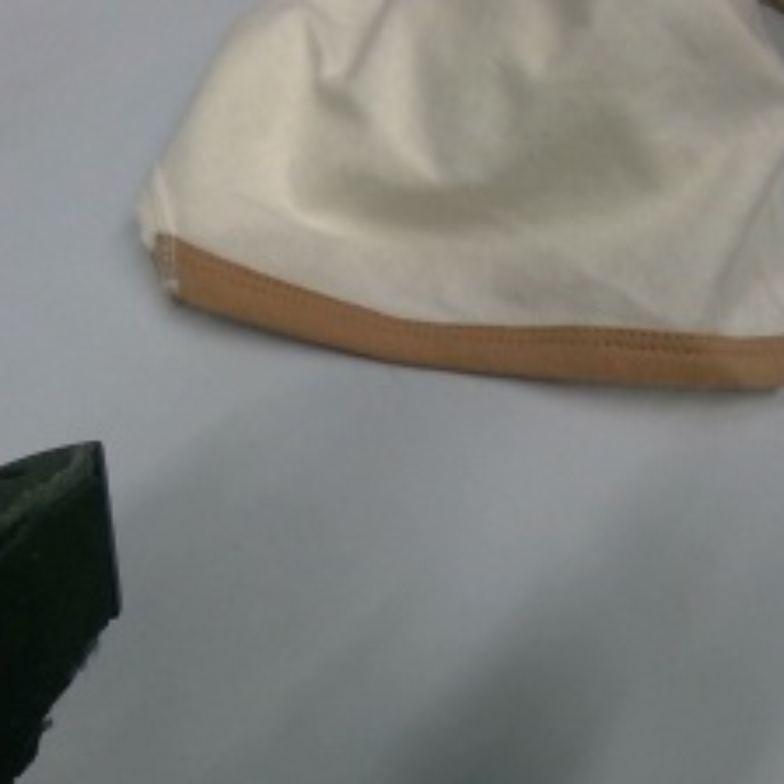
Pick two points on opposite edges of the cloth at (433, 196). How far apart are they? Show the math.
True span ≈ 14.0 cm
Endpoints: (145, 196), (775, 196)
Span in the image = 775 − 145 = 630 px
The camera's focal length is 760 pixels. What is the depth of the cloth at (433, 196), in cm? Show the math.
Depth = focal length × true span ÷ span in the image = 760 × 14.0 ÷ 630 = 16.9 cm
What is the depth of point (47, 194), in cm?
19.1
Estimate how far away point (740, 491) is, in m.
0.162
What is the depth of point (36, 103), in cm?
20.8
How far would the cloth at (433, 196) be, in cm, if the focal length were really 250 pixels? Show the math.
Depth = focal length × true span ÷ span in the image = 250 × 14.0 ÷ 630 = 5.6 cm
